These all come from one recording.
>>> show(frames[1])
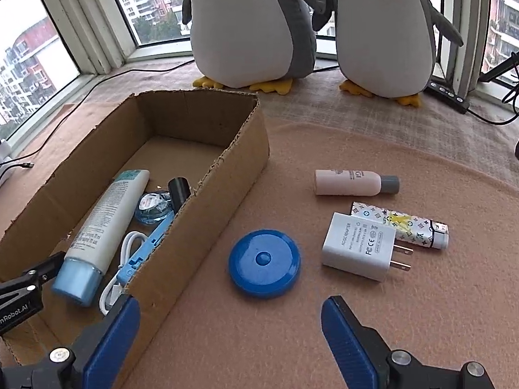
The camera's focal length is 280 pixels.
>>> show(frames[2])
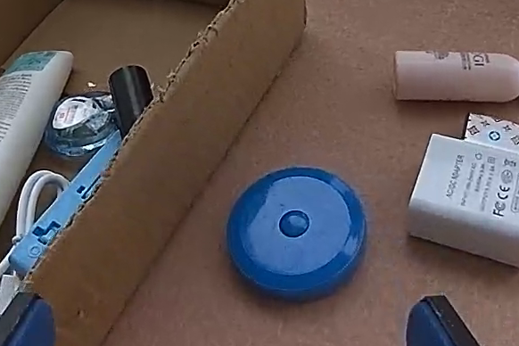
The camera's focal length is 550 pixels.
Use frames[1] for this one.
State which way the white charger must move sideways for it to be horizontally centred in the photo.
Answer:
left
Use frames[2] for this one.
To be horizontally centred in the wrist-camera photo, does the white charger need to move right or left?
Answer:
left
